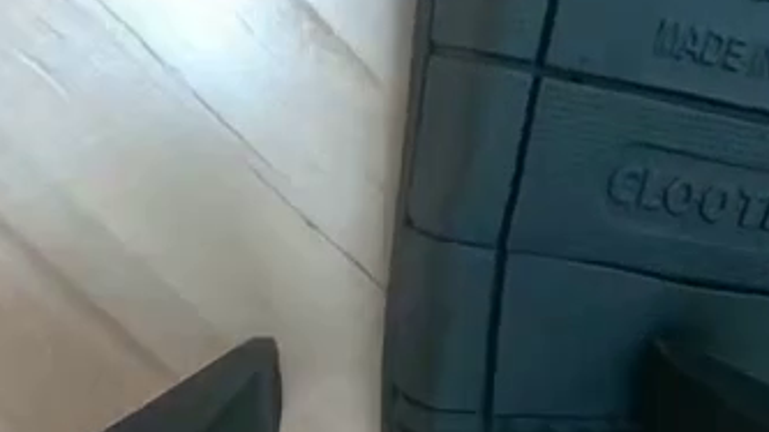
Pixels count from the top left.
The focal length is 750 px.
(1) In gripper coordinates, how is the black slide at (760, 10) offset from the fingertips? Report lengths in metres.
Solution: It's 0.033 m right, 0.050 m up and 0.005 m back.
